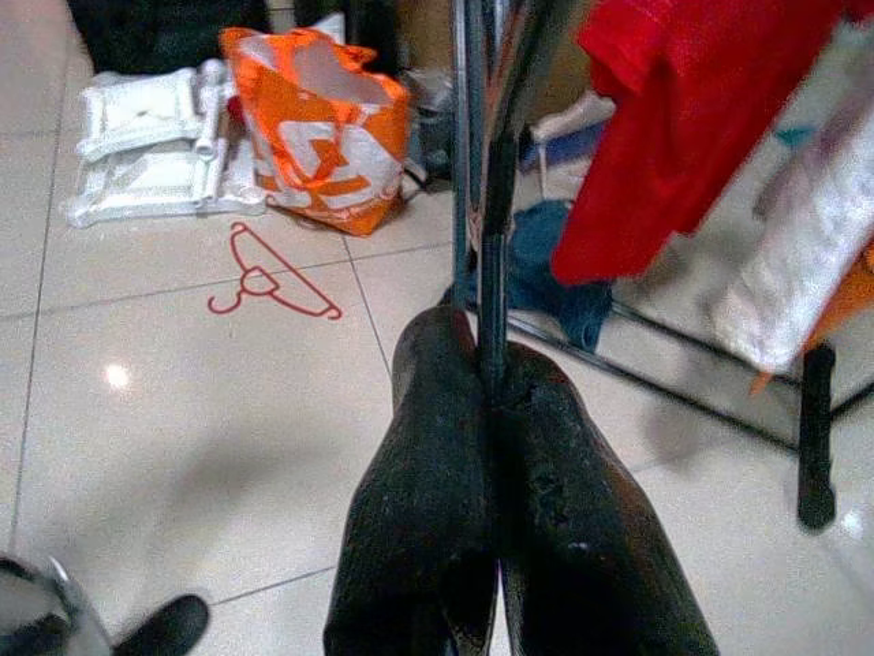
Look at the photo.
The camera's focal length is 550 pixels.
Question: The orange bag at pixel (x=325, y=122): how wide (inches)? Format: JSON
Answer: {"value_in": 11.7}

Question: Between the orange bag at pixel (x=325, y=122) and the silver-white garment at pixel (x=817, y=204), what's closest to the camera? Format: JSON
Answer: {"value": "silver-white garment"}

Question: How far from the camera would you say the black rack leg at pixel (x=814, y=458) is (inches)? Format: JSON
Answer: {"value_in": 33.5}

